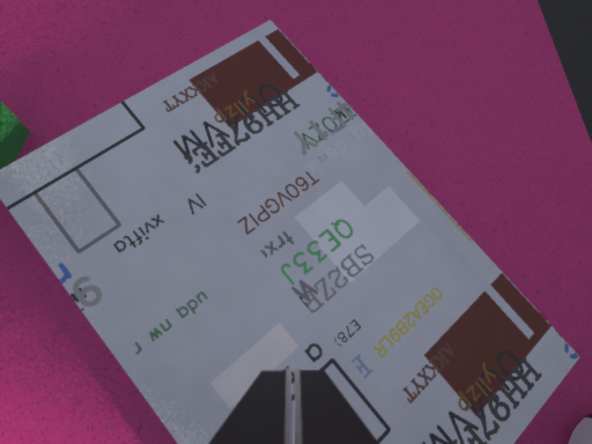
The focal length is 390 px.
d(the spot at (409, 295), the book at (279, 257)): 0.059 metres.
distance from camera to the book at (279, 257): 0.162 metres.
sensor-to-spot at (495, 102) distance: 0.231 metres.
